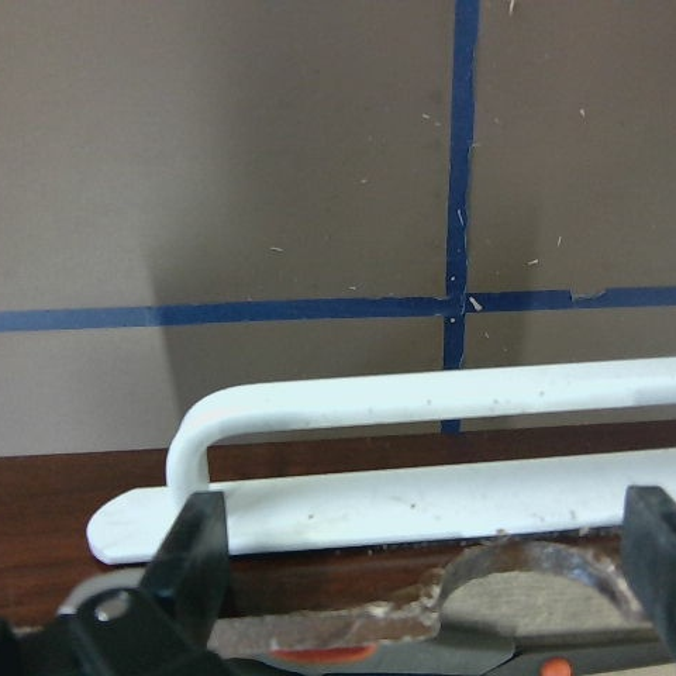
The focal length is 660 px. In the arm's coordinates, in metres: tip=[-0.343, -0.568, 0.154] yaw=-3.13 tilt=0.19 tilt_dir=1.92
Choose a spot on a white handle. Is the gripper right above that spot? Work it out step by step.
White handle: at (482, 393)
Where the gripper would land: (408, 414)
Gap right in the picture ≈ 0.020 m
Gap up in the picture ≈ 0.012 m
Picture right, in the arm's axes = (cos(yaw), sin(yaw)) = (cos(-3.13), sin(-3.13)) = (-1.000, -0.012)
Picture up, in the arm's axes = (-sin(yaw), cos(yaw)) = (0.012, -1.000)
Move = gap right * picture right + gap up * picture up = 0.020 * (-1.000, -0.012) + 0.012 * (0.012, -1.000) = (-0.020, -0.012) m
Target = tip + move = (-0.343, -0.568) + (-0.020, -0.012) = (-0.363, -0.580) m
Length of the move = sqrt((-0.020)^2 + (-0.012)^2) = 0.023 m
Lined up (within 0.02 m)? 0.023 >= 0.02, so no
